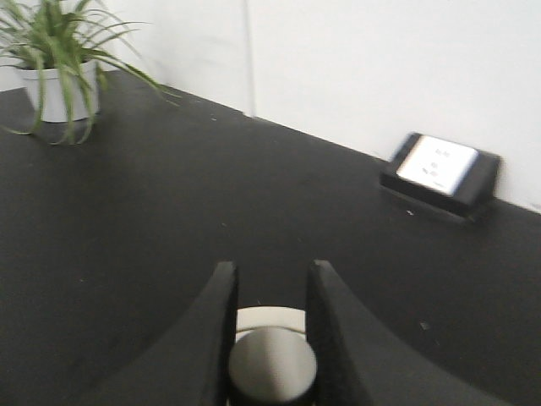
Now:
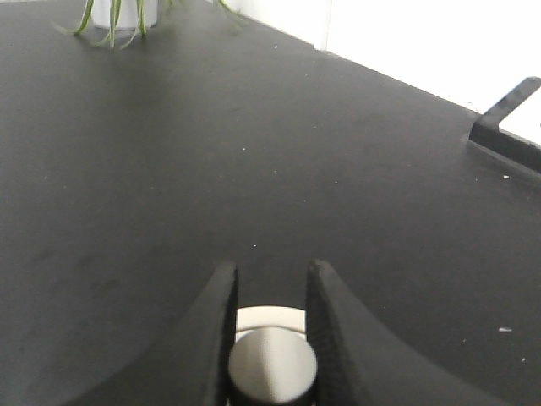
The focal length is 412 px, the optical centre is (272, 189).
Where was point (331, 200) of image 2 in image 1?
[297, 254]
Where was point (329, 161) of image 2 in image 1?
[287, 222]
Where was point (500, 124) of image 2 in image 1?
[397, 172]
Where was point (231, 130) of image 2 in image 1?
[204, 208]
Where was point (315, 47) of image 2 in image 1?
[246, 115]
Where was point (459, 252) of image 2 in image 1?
[389, 276]
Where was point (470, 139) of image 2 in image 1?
[380, 184]
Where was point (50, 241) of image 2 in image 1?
[105, 331]
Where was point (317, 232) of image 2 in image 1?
[294, 281]
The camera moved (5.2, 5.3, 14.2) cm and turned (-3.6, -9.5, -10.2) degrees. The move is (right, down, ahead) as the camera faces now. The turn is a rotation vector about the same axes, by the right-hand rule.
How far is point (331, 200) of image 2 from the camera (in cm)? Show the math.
Match in image 1: (297, 254)
Lens distortion: small
Without the rotation = (297, 254) rotated by (3.6, 9.5, 10.2) degrees = (356, 238)
Parallax in y = 238 - 200 = 38 px
Pixels from centre = 238 - 189 = 49 px
Depth = (focal length * move down - pixels from centre * move ahead) / parallax = (412 * 5.3 - 49 * 14.2) / 38 = (2183.6 - 695.8) / 38 = 1487.8 / 38 = 39.2 cm
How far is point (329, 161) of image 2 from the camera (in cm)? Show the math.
Match in image 1: (287, 222)
Lens distortion: small
Without the rotation = (287, 222) rotated by (3.6, 9.5, 10.2) degrees = (352, 205)
Parallax in y = 205 - 161 = 44 px
Pixels from centre = 205 - 189 = 16 px
Depth = (focal length * move down - pixels from centre * move ahead) / parallax = (412 * 5.3 - 16 * 14.2) / 44 = (2183.6 - 227.2) / 44 = 1956.4 / 44 = 44.5 cm
